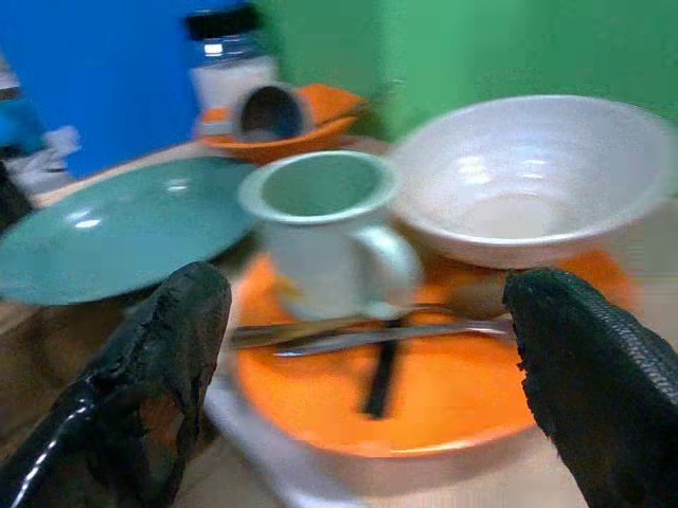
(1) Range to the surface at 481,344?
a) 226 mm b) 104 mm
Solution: a
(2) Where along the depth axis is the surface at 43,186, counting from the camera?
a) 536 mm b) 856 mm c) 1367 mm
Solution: a
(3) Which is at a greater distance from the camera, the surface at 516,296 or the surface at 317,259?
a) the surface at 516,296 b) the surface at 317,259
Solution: b
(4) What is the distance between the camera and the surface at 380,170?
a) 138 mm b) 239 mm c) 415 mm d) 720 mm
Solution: b
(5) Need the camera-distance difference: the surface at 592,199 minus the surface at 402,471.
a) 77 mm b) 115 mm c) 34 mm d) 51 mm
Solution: a
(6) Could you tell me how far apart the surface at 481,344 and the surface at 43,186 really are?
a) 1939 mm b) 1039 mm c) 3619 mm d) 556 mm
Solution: d
